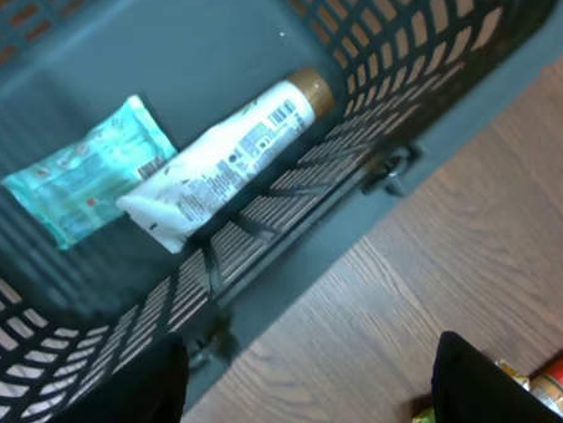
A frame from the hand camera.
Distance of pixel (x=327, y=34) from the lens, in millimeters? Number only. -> 380
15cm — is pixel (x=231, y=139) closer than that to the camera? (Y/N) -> N
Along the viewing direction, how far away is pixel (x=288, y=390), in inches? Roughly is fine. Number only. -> 17
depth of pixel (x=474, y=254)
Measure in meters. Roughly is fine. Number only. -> 0.46
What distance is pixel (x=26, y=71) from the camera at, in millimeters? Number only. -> 372
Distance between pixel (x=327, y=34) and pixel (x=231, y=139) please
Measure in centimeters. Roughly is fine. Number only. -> 14
